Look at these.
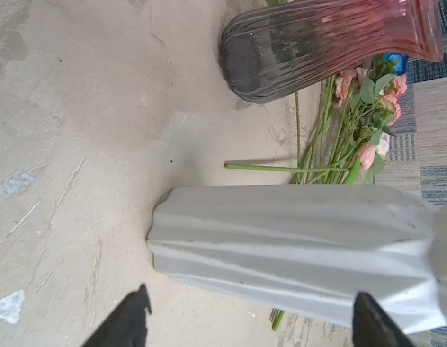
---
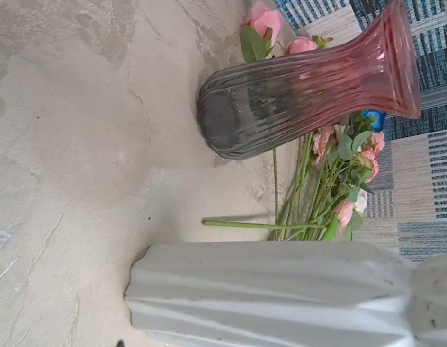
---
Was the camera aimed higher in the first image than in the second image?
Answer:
no
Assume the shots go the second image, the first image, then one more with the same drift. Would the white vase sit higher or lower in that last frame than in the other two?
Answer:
higher
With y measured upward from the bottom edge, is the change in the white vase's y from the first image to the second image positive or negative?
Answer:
negative
